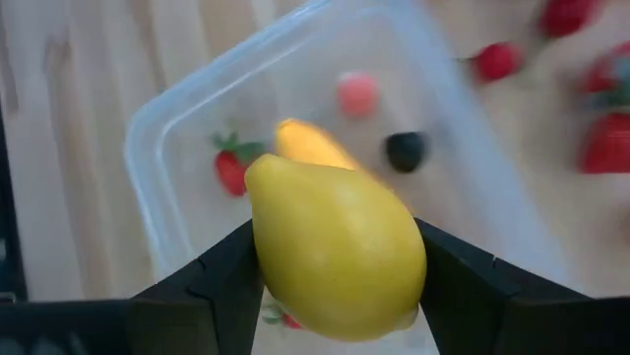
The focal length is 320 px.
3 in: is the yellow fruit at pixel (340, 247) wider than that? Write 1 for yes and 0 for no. 0
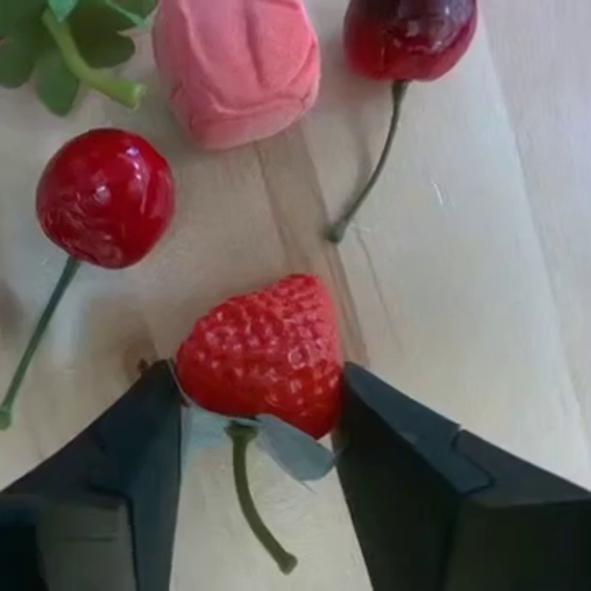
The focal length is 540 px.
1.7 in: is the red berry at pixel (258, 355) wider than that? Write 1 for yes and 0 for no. 0
